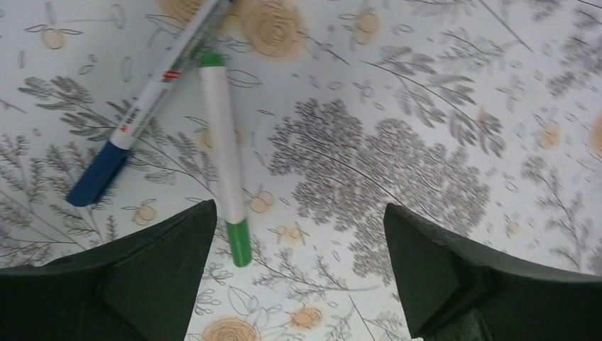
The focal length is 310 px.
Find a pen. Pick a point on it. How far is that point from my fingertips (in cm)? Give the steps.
Where the fingertips would meet: pixel (298, 212), depth ≈ 14.9 cm
Pen: pixel (211, 69), depth ≈ 15.3 cm
Ahead = object depth − fingertip depth = 15.3 − 14.9 = 0.4 cm
Right of the fingertips ≈ -4.4 cm
Down from the fingertips ≈ -7.1 cm
Total distance = √(ahead² + right² + down²) = √(0.4² + (-4.4)² + (-7.1)²) = 8.4 cm
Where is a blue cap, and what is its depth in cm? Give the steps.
Pixel: (86, 193)
Edges: (77, 206), (120, 148)
Apparent span = √((120 − 77)² + (206 − 148)²) = 72 px
Real span ≈ 4.0 cm
Distance from the camera = focal length × real span / apparent span = 310 × 4.0 / 72 = 17.2 cm
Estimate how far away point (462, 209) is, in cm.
20.8
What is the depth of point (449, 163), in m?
0.197
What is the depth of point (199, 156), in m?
0.175
